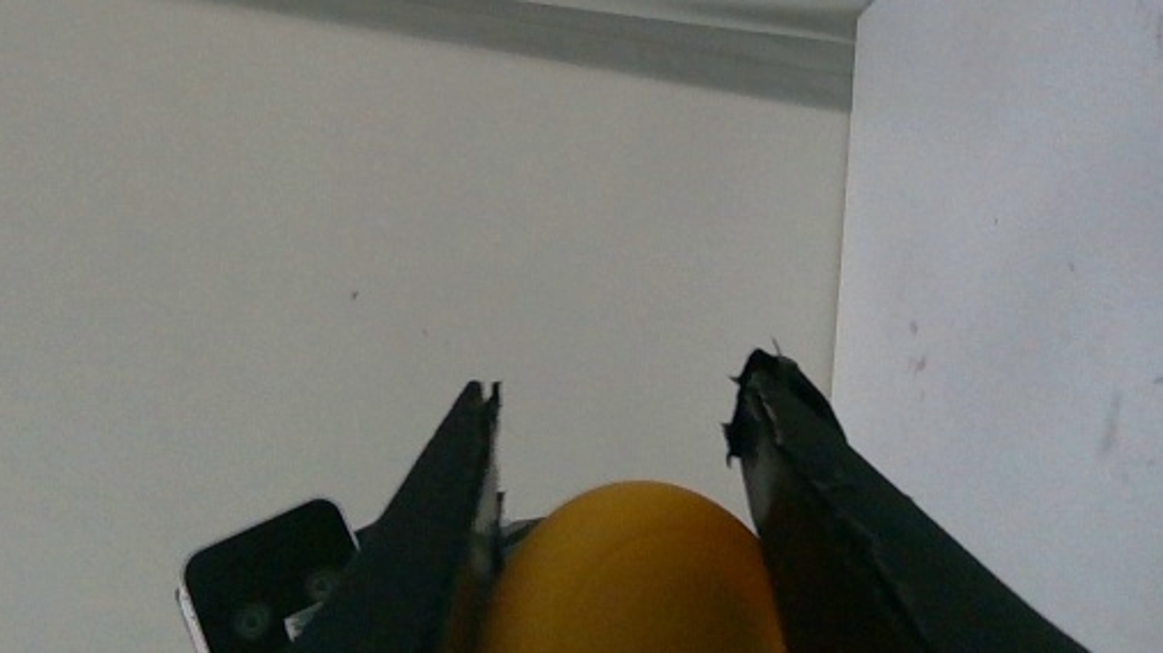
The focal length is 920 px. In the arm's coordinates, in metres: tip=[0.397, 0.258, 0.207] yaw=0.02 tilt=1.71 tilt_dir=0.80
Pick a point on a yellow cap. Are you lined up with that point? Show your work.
Yellow cap: at (640, 615)
Going straight down, the gripper lands: right of the image
Error right in the image ≈ -0.019 m
Error up in the image ≈ -0.014 m
Image right, in the arm's axes = (cos(yaw), sin(yaw)) = (cos(0.02), sin(0.02)) = (1.000, 0.020)
Image up, in the arm's axes = (-sin(yaw), cos(yaw)) = (-0.020, 1.000)
Move = error right × image right + error up × image up = -0.019 × (1.000, 0.020) + (-0.014) × (-0.020, 1.000) = (-0.019, -0.014) m
New position = tip + move = (0.397, 0.258) + (-0.019, -0.014) = (0.378, 0.244) m
Length of the move = √((-0.019)² + (-0.014)²) = 0.024 m
Lined up (within 0.02 m)? 0.024 ≥ 0.02, so no
